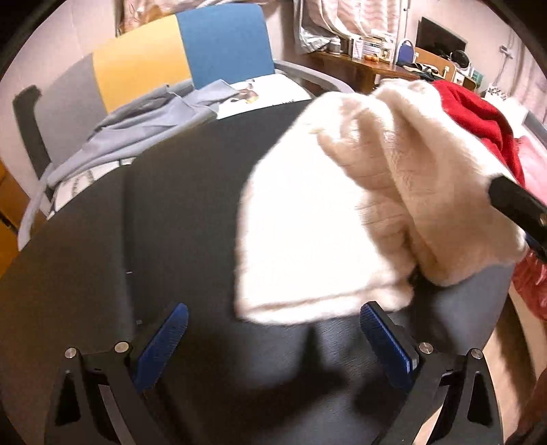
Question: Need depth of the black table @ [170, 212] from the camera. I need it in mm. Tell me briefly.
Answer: Maybe 194 millimeters.

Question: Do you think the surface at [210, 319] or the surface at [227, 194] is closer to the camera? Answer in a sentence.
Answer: The closer one is the surface at [210, 319].

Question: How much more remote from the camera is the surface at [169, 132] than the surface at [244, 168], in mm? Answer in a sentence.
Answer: The surface at [169, 132] is farther by 261 millimeters.

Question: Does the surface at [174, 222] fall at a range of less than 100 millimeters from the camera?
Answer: No.

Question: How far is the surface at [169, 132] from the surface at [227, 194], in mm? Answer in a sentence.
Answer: The distance is about 458 millimeters.

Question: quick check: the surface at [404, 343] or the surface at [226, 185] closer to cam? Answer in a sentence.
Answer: The surface at [404, 343] sits closer.

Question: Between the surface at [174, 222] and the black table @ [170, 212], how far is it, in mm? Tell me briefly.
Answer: Just about 17 millimeters.

